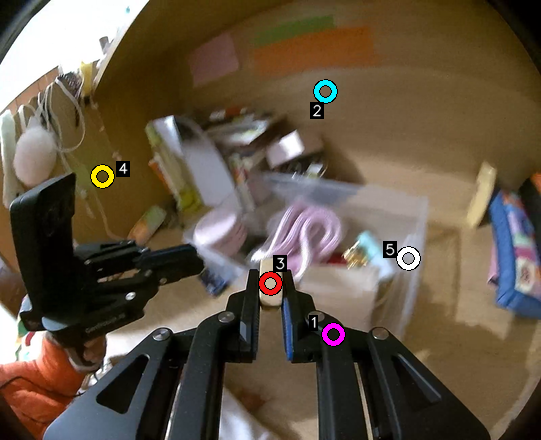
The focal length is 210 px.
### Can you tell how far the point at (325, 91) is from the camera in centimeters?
27.2

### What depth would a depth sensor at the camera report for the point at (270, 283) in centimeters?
10.0

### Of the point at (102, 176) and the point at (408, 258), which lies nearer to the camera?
point at (408, 258)

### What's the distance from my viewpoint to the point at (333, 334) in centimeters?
6.6

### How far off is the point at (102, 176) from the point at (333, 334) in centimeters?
49.8

